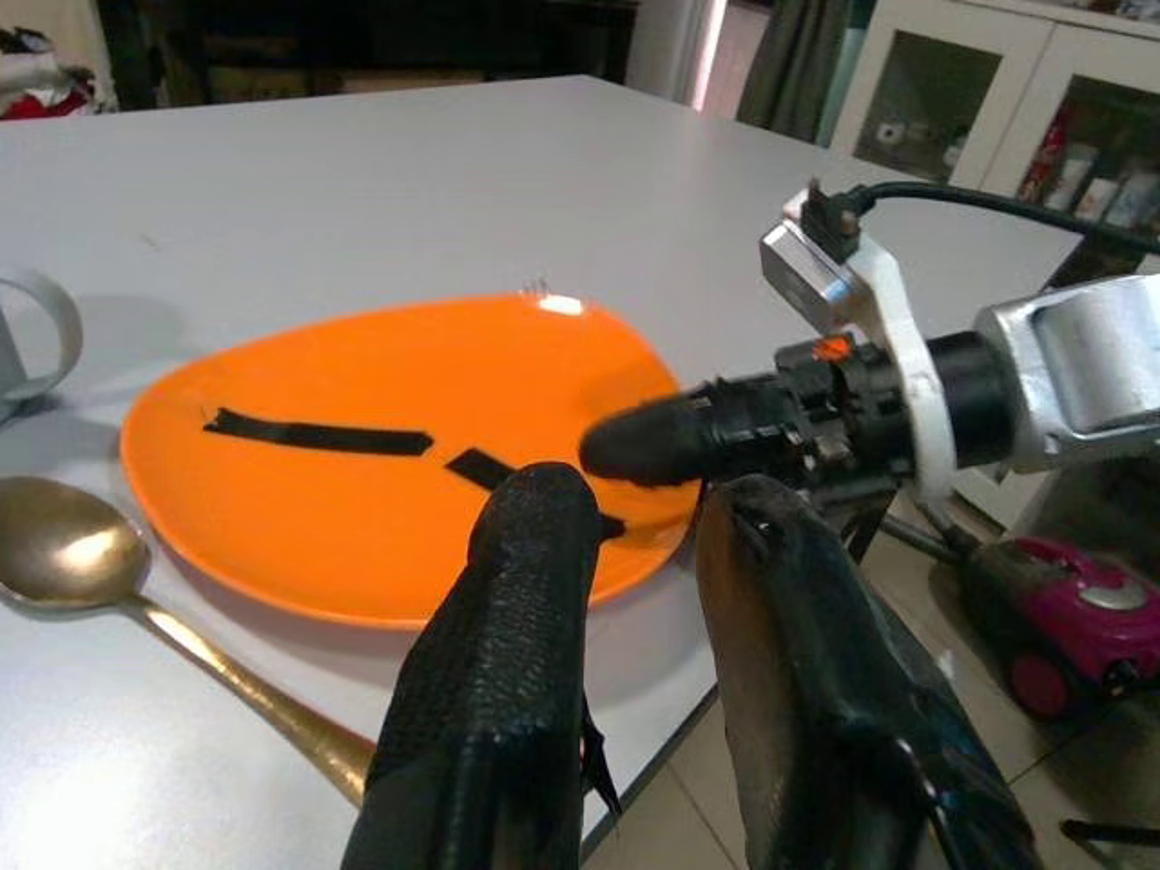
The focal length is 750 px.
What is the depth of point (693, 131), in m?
0.890
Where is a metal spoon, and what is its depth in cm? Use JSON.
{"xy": [75, 553], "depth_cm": 24.8}
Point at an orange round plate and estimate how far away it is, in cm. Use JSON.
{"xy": [562, 348], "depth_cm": 37.2}
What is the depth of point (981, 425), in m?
0.234
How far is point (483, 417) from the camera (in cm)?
33.8
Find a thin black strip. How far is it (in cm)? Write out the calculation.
Position in the image: (388, 443)
Edges: (211, 422), (425, 447)
Size in the image = √((425 - 211)² + (447 - 422)²) = 215 px
Physical size ≈ 8.8 cm
Depth = focal length · physical size / size in the image = 750 · 8.8 / 215 = 30.7 cm
